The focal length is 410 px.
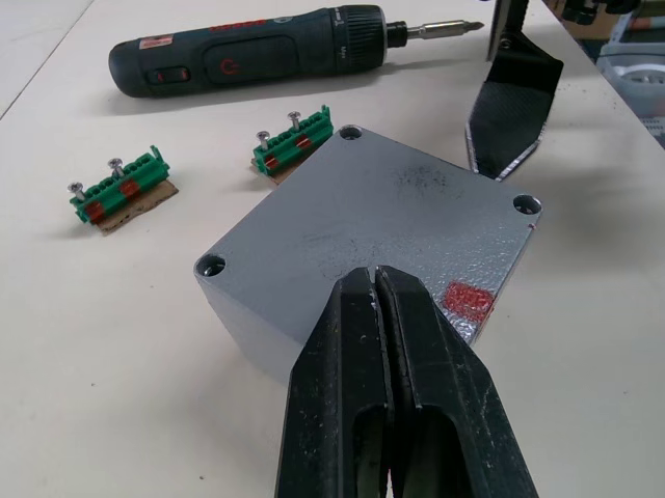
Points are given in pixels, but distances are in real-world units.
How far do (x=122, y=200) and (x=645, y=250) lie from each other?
24.1cm

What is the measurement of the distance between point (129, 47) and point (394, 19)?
189 millimetres

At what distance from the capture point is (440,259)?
0.370 ft

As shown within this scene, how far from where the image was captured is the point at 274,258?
11.4cm

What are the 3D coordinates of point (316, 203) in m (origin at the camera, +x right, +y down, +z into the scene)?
(-0.005, -0.013, 0.125)

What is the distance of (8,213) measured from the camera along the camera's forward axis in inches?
8.34

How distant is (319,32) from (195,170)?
0.112 metres

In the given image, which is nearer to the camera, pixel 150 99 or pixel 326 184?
pixel 326 184

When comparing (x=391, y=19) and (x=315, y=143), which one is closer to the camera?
(x=315, y=143)

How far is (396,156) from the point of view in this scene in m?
0.136

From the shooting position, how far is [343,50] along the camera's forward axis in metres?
0.249

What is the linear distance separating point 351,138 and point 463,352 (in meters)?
0.098

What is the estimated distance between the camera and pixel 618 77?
1019 millimetres

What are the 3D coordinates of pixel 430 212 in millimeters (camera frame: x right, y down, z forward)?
(29, -11, 122)

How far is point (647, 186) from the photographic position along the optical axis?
0.193 meters

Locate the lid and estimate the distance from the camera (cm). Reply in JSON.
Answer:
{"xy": [384, 206], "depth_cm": 12.3}

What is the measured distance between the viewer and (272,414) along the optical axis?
0.465 feet

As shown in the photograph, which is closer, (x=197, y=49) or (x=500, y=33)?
(x=500, y=33)
